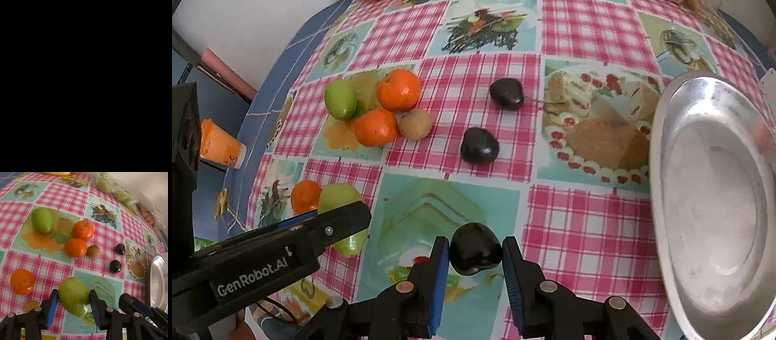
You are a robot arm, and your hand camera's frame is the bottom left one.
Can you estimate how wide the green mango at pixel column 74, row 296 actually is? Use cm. My estimate is 3.7 centimetres.
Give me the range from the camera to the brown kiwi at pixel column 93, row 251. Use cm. Around 15.6 centimetres.
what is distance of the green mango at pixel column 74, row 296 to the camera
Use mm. 102 millimetres or so.
